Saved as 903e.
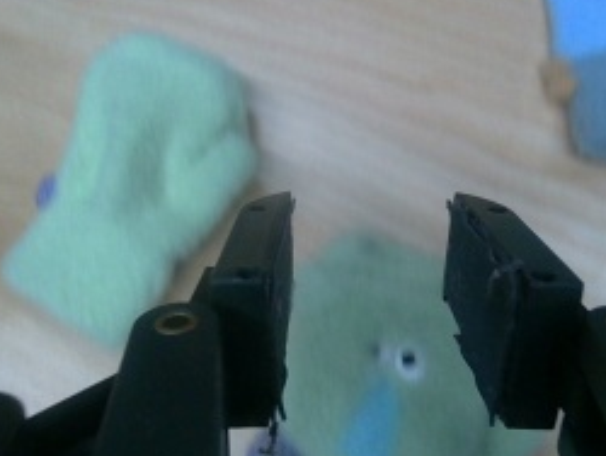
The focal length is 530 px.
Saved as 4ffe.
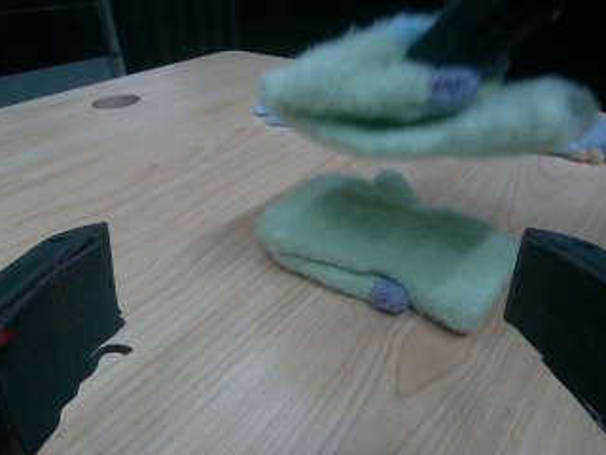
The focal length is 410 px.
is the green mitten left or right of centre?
right
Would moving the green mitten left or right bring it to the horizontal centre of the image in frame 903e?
right
